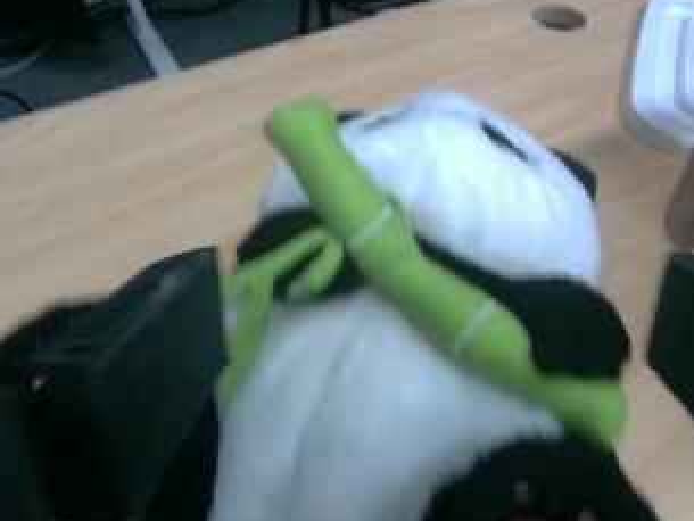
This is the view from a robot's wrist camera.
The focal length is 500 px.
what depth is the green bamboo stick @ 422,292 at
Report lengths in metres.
0.133
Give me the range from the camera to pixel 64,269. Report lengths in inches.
11.2
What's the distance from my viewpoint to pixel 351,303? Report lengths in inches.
5.5
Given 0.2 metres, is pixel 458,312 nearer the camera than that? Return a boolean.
true
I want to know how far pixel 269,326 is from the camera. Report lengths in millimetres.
141
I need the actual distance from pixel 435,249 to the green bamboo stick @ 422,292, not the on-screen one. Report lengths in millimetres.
29
